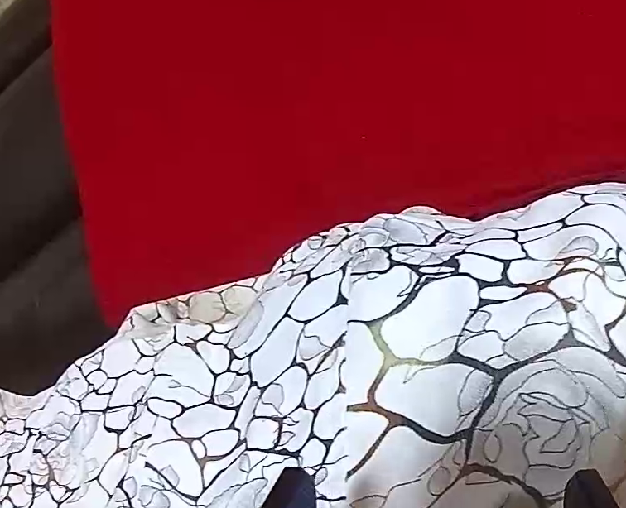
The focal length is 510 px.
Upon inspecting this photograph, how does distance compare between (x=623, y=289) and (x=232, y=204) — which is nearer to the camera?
(x=623, y=289)

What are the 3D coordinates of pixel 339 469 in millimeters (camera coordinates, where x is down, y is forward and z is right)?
(75, 167, 8)

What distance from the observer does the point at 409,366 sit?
17.3 cm

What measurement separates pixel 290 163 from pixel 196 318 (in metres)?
0.146

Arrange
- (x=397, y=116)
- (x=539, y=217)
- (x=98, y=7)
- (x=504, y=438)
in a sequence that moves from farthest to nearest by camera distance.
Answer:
1. (x=98, y=7)
2. (x=397, y=116)
3. (x=539, y=217)
4. (x=504, y=438)

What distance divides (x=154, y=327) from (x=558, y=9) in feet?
1.267

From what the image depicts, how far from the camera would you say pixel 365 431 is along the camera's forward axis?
170 millimetres

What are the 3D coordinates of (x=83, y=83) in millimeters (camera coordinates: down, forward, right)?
(-184, 480, -248)

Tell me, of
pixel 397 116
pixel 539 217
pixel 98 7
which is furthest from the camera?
pixel 98 7

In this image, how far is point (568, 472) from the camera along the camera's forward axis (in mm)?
118

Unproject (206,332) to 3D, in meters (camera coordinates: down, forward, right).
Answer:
(0.047, 0.319, -0.069)

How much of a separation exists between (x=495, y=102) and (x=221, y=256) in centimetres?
25.1

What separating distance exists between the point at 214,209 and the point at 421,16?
0.231 metres

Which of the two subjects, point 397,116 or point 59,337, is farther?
point 59,337

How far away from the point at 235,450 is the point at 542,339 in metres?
0.151

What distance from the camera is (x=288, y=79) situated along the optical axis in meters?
0.412

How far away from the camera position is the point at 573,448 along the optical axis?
122 millimetres

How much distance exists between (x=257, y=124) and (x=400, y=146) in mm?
121

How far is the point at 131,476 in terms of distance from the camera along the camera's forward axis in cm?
23.9

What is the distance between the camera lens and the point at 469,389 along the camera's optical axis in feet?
0.504

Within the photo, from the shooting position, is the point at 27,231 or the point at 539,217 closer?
the point at 539,217

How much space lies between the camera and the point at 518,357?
0.498ft

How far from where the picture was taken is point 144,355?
0.316m
